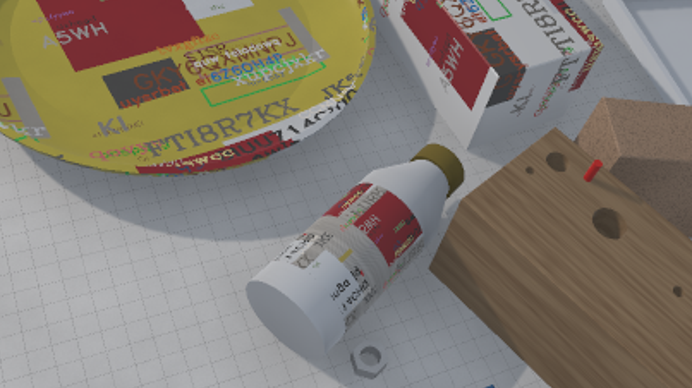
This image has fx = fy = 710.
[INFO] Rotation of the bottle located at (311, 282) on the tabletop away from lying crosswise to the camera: 50°
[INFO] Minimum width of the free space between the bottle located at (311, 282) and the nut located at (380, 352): 1 cm
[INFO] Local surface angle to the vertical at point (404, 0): 0°
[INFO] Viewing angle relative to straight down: 36°
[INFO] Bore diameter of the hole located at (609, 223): 2 cm
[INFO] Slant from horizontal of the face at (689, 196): 90°
